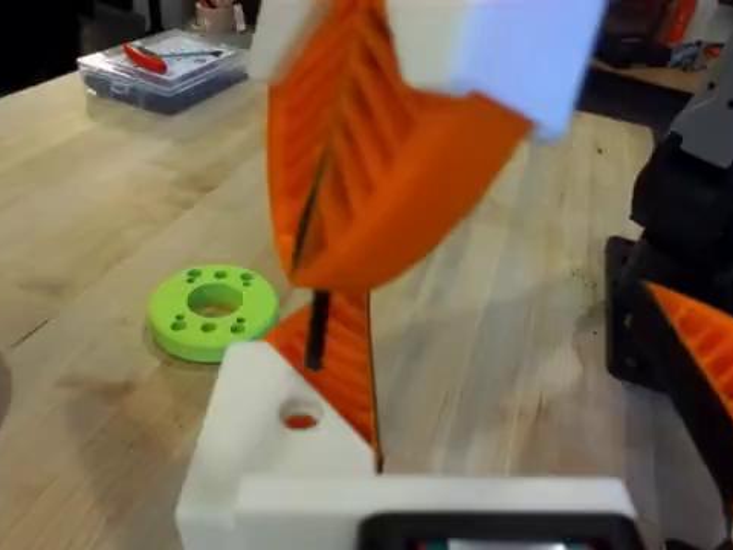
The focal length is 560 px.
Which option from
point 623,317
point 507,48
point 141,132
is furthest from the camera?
point 141,132

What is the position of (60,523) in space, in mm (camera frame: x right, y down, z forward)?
(-152, 123, 276)

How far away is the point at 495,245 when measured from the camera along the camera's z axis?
53.5cm

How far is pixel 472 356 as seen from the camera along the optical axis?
0.41 metres

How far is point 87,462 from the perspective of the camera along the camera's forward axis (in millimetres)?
304

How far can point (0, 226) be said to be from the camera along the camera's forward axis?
1.514 ft

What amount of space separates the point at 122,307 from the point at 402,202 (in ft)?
1.15

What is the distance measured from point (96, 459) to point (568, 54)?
0.31m

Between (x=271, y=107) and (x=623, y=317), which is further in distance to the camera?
(x=623, y=317)

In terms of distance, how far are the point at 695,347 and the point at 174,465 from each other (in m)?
0.27

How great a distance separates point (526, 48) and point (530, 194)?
557mm

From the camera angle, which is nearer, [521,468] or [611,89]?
[521,468]

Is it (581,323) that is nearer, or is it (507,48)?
(507,48)

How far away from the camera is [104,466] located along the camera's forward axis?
0.30 m

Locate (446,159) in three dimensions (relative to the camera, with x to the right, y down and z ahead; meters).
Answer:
(0.015, -0.022, 0.104)

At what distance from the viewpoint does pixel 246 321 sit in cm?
37.9

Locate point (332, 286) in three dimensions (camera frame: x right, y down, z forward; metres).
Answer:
(-0.008, 0.003, 0.127)

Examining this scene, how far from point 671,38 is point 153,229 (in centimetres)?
210.4

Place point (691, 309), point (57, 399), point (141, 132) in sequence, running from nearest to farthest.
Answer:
point (691, 309)
point (57, 399)
point (141, 132)

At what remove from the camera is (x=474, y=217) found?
0.57 m

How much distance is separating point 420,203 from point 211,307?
0.33 m

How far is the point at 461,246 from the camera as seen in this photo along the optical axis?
0.53m

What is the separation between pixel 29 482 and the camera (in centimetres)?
29.1
